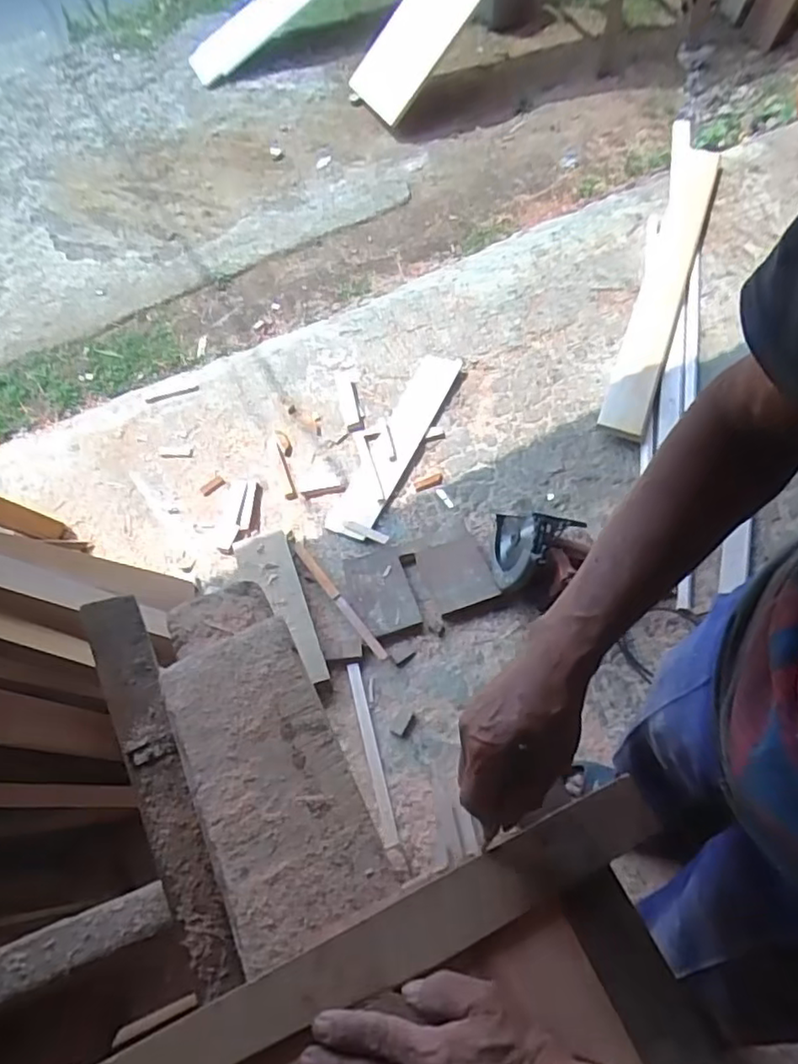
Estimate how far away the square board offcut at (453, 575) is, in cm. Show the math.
Edges: (444, 543), (470, 607)
Physical span ≈ 15.8 cm
Span in the image = √((470 - 444)² + (607 - 543)²) = 69 px
Focal length ≈ 630 px
Distance from the camera = focal length × physical span / span in the image = 630 × 15.8 / 69 = 144.3 cm
